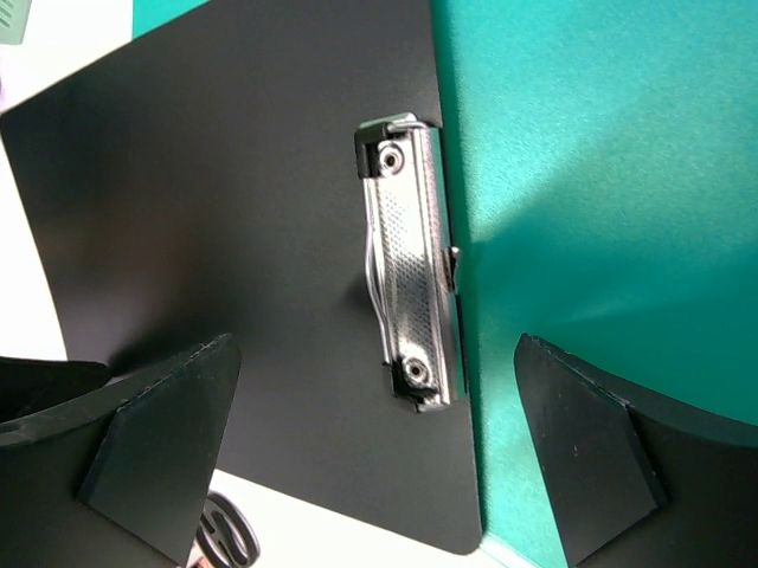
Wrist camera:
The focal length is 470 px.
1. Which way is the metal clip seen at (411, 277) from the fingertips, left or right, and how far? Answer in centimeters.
Right: 1.2 centimeters.
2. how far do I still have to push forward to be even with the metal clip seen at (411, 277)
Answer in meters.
0.020 meters.
